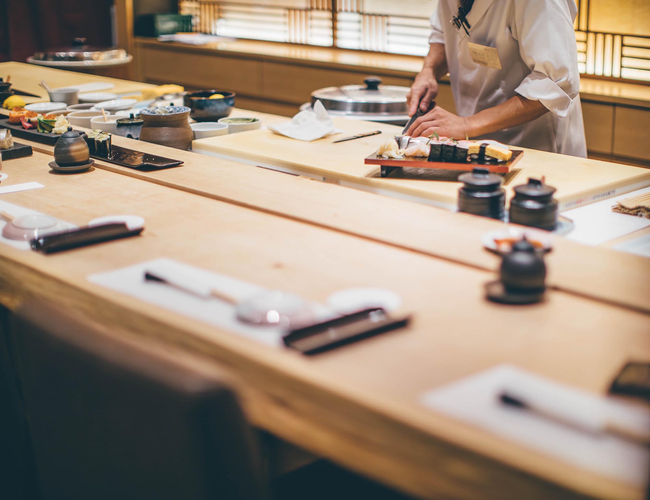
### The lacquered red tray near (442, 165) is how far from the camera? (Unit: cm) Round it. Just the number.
182

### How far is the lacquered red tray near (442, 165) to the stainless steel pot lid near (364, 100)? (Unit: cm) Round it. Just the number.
62

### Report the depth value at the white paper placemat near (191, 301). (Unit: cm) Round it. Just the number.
134

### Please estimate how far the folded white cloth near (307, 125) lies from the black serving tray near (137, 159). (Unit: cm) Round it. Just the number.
41

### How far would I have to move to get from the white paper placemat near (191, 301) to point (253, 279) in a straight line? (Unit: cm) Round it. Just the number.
10

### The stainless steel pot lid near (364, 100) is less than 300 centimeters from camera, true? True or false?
true

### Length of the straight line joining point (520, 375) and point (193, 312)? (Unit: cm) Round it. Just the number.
42

